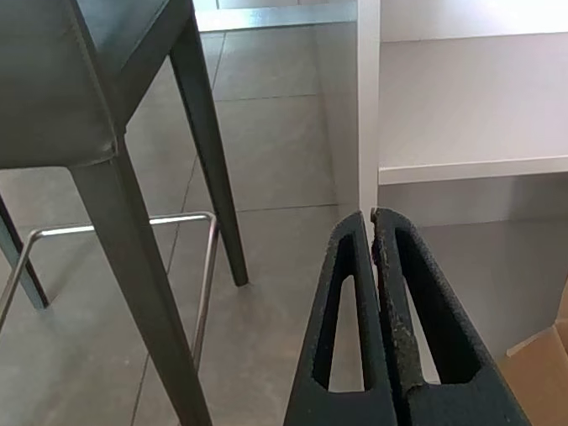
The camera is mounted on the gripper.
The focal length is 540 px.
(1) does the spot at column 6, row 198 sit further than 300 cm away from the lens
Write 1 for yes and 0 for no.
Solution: 0
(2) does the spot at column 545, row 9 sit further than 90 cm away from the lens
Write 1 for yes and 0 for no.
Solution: 0
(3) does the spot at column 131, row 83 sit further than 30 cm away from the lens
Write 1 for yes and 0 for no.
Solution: 1
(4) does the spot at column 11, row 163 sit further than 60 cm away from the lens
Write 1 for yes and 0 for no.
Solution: 0
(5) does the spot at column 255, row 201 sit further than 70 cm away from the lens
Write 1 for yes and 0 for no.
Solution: 1
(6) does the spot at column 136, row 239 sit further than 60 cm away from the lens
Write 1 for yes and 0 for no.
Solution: 0
